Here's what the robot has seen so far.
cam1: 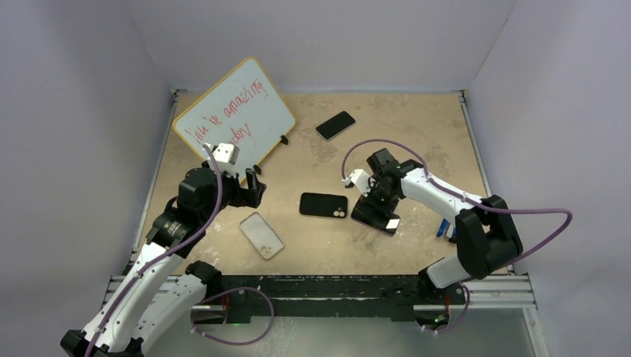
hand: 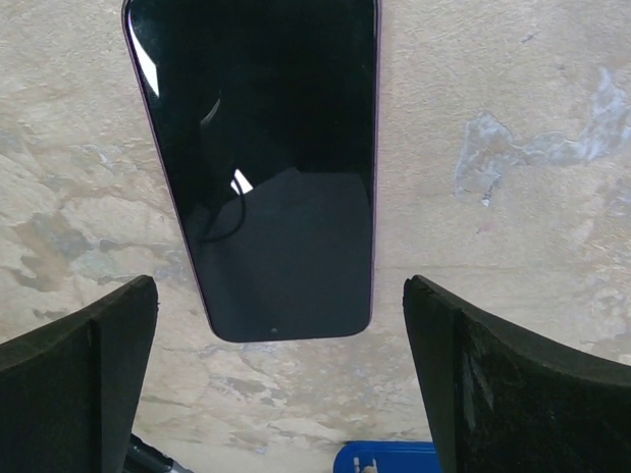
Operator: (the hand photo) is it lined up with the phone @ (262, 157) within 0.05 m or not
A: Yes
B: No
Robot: A
